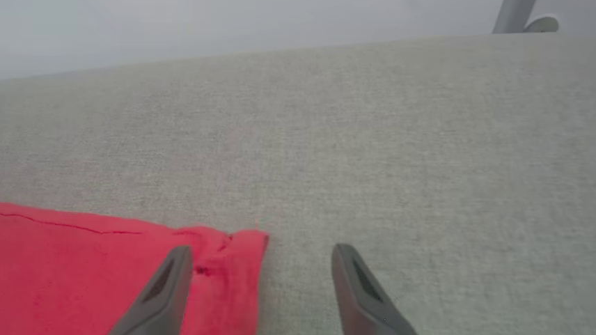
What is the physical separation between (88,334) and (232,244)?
0.270 ft

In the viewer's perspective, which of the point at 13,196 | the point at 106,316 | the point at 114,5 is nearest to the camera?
the point at 106,316

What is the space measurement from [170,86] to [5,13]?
34.0 cm

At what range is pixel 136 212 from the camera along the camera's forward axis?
197mm

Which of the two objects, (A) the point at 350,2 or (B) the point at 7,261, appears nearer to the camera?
(B) the point at 7,261

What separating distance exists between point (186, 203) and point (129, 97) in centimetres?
13.8

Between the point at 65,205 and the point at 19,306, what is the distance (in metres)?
0.068

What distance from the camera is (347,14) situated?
46.3 centimetres

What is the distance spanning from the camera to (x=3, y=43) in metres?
0.450

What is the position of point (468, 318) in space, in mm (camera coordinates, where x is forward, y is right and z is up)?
(155, 74, -66)

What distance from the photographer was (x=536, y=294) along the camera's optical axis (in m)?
0.161

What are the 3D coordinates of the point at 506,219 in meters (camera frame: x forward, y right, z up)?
(0.187, 0.105, -0.027)

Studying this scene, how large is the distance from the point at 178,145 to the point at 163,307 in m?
0.172

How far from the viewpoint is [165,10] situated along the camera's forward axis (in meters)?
0.441

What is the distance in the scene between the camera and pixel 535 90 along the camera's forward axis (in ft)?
0.840

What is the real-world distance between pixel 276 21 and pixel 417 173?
0.333 m

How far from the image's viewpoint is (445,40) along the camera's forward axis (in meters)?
0.308

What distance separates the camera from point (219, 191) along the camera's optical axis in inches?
8.06

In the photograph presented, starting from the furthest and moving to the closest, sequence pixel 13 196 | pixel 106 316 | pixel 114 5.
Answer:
pixel 114 5, pixel 13 196, pixel 106 316

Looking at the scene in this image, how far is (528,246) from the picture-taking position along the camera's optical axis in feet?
0.579

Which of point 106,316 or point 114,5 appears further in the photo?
point 114,5

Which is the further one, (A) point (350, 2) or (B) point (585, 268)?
(A) point (350, 2)

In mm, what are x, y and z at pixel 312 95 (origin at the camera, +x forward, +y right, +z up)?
(263, 10, 53)
